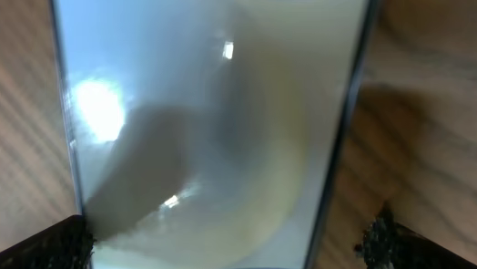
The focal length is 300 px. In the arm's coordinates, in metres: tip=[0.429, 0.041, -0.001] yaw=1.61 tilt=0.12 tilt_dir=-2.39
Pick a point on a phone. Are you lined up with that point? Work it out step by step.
Phone: at (210, 49)
Going straight down, the gripper lands at: (232, 230)
Gap right in the image: about -0.006 m
Gap up in the image: about 0.057 m
Image right, in the arm's axes = (cos(yaw), sin(yaw)) = (cos(1.61), sin(1.61)) = (-0.039, 0.999)
Image up, in the arm's axes = (-sin(yaw), cos(yaw)) = (-0.999, -0.039)
Move = gap right * image right + gap up * image up = -0.006 * (-0.039, 0.999) + 0.057 * (-0.999, -0.039) = (-0.057, -0.008) m
New position = tip + move = (0.429, 0.041) + (-0.057, -0.008) = (0.372, 0.033) m
Length of the move = sqrt((-0.057)^2 + (-0.008)^2) = 0.058 m
Lined up (within 0.02 m)? 0.058 >= 0.02, so no
